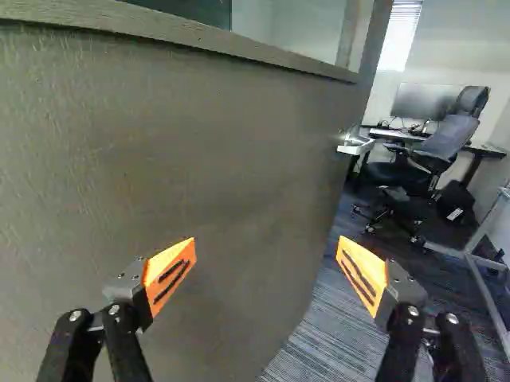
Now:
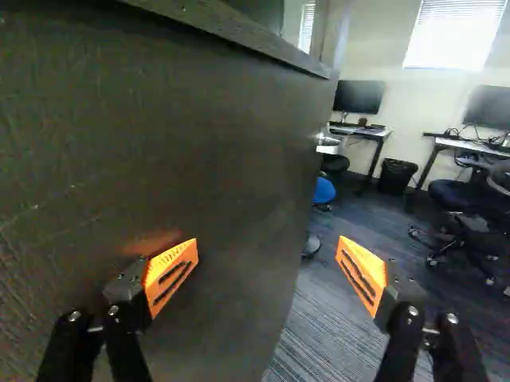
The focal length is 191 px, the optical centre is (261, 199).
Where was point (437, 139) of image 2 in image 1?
[371, 130]
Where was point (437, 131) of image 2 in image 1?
[372, 123]
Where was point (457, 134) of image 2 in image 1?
[387, 125]
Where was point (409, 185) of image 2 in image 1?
[355, 170]
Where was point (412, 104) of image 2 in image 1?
hidden
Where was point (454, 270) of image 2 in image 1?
[386, 234]
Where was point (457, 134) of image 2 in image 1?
[388, 125]
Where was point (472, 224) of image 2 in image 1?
[396, 195]
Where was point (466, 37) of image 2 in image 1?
[391, 41]
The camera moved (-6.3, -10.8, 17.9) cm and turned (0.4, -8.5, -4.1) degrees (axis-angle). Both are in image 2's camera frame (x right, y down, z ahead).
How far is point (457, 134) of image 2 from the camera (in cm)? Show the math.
Same point in image 1: (388, 125)
Lens distortion: too large to triangulate
Depth ≈ 202.5 cm
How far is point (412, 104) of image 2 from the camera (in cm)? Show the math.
Same point in image 1: hidden, so can't triangulate
Depth ≈ 219.8 cm
